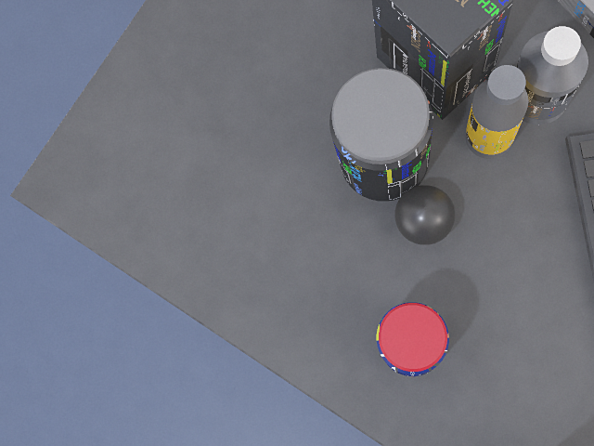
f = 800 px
Say the depth of the bottle at (497, 112). Answer: about 681 millimeters
From the camera's point of view, which is nearer: point (142, 413) or the ball at (424, 215)? Answer: the ball at (424, 215)
Judging from the image, how far is point (436, 167) from the ball at (424, 215)? Answer: about 83 millimeters
distance camera the jar at (381, 133) Answer: about 665 millimeters
